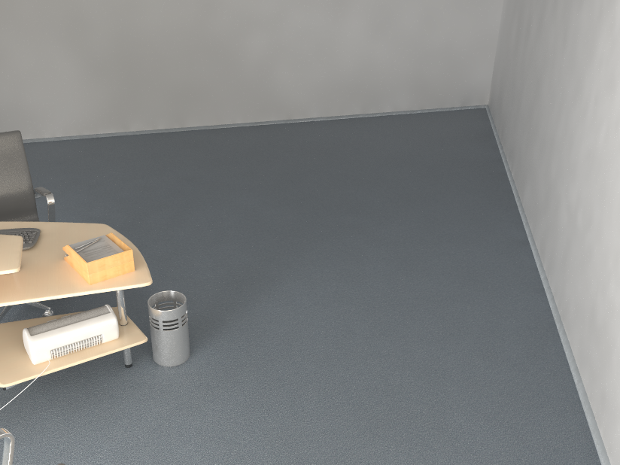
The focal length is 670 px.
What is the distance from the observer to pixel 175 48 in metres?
7.12

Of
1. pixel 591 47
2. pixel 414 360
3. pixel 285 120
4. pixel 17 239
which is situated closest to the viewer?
pixel 17 239

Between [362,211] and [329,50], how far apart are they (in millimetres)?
2809

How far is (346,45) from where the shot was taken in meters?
7.72

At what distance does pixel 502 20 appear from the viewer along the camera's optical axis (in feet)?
26.2

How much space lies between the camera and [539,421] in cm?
338

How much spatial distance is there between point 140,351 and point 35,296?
98 centimetres

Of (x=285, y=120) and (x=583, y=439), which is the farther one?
(x=285, y=120)

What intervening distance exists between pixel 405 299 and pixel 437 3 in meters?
4.73

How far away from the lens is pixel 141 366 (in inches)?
145

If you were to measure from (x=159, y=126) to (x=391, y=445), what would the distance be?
519cm

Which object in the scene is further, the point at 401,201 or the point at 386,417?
the point at 401,201

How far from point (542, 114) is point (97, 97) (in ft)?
14.7

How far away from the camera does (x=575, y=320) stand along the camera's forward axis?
387cm

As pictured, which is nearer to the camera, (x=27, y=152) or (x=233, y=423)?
(x=233, y=423)

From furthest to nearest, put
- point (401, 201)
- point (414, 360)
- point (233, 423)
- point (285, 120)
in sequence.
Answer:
point (285, 120)
point (401, 201)
point (414, 360)
point (233, 423)

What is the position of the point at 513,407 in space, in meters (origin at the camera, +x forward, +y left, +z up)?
(3.47, -1.06, -0.91)

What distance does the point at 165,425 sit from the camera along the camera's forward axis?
3276 millimetres

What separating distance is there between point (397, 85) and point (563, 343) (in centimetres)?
486

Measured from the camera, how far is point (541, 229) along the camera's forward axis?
16.3 ft

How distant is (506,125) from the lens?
700 cm

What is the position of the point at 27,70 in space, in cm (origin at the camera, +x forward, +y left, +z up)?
(674, 287, 164)

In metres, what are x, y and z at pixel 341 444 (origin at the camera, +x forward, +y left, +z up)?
(3.20, -0.15, -1.02)
